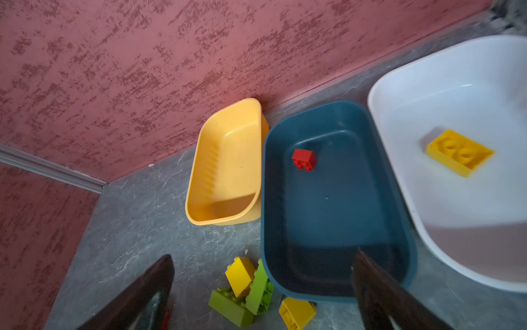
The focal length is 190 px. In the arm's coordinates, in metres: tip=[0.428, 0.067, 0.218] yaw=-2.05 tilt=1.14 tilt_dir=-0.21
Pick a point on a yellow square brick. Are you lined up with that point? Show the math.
Yellow square brick: at (240, 271)
Going straight down, the gripper lands at: (336, 283)
Error right in the image ≈ -0.131 m
Error up in the image ≈ 0.018 m
Image right, in the arm's axes = (cos(yaw), sin(yaw)) = (cos(-2.05), sin(-2.05)) = (-0.461, -0.887)
Image up, in the arm's axes = (-sin(yaw), cos(yaw)) = (0.887, -0.461)
Move = error right × image right + error up × image up = -0.131 × (-0.461, -0.887) + 0.018 × (0.887, -0.461) = (0.076, 0.108) m
Goal = tip + move = (0.428, 0.067) + (0.076, 0.108) = (0.504, 0.175) m
Distance to move = √(0.076² + 0.108²) = 0.132 m
Lined up (within 0.02 m)? 0.132 ≥ 0.02, so no
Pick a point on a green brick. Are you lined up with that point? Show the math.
Green brick: at (262, 288)
Going straight down, the gripper lands at: (336, 283)
Error right in the image ≈ -0.095 m
Error up in the image ≈ -0.003 m
Image right, in the arm's axes = (cos(yaw), sin(yaw)) = (cos(-2.05), sin(-2.05)) = (-0.461, -0.887)
Image up, in the arm's axes = (-sin(yaw), cos(yaw)) = (0.887, -0.461)
Move = error right × image right + error up × image up = -0.095 × (-0.461, -0.887) + (-0.003) × (0.887, -0.461) = (0.041, 0.086) m
Goal = tip + move = (0.428, 0.067) + (0.041, 0.086) = (0.469, 0.153) m
Distance to move = √(0.041² + 0.086²) = 0.095 m
Lined up (within 0.02 m)? 0.095 ≥ 0.02, so no
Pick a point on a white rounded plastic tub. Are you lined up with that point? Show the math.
White rounded plastic tub: at (462, 90)
Going straight down, the gripper lands at: (336, 283)
Error right in the image ≈ 0.220 m
Error up in the image ≈ 0.210 m
Image right, in the arm's axes = (cos(yaw), sin(yaw)) = (cos(-2.05), sin(-2.05)) = (-0.461, -0.887)
Image up, in the arm's axes = (-sin(yaw), cos(yaw)) = (0.887, -0.461)
Move = error right × image right + error up × image up = 0.220 × (-0.461, -0.887) + 0.210 × (0.887, -0.461) = (0.085, -0.292) m
Goal = tip + move = (0.428, 0.067) + (0.085, -0.292) = (0.513, -0.225) m
Distance to move = √(0.085² + (-0.292)²) = 0.304 m
Lined up (within 0.02 m)? 0.304 ≥ 0.02, so no
